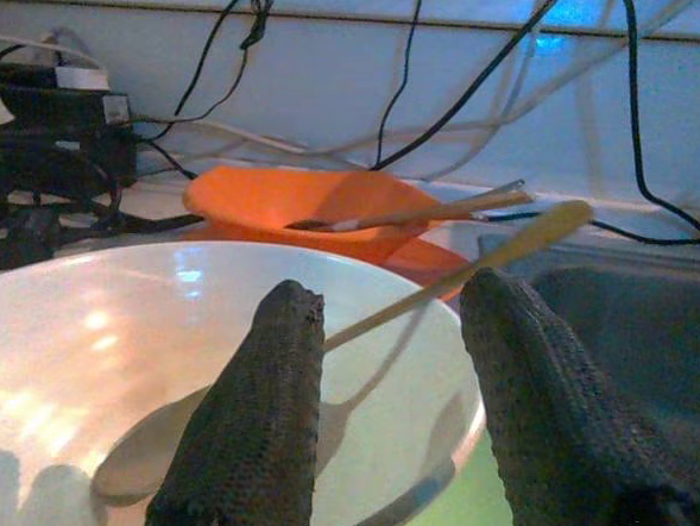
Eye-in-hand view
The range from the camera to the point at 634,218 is 0.487 meters.
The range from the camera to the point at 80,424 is 0.162 meters.
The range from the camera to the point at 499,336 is 0.082 meters.
